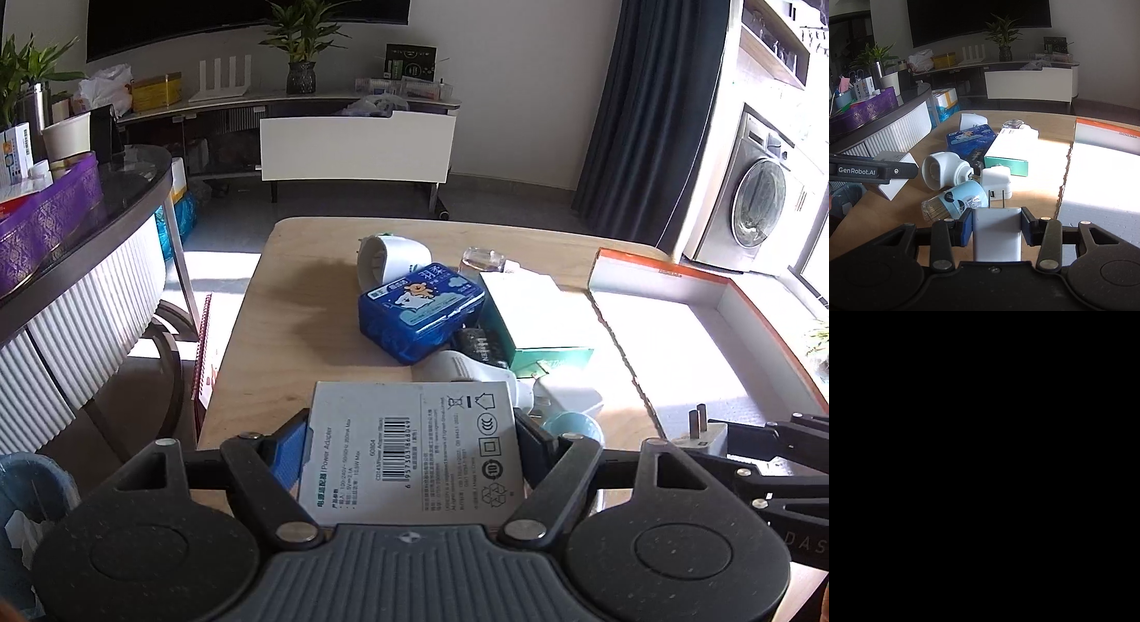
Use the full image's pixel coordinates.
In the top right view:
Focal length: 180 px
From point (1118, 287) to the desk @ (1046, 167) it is 10.1 inches.
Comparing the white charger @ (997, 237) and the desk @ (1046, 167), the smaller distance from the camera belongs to the white charger.
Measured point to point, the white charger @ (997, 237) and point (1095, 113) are 61.6 inches apart.
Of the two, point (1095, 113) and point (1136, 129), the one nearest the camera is point (1136, 129).
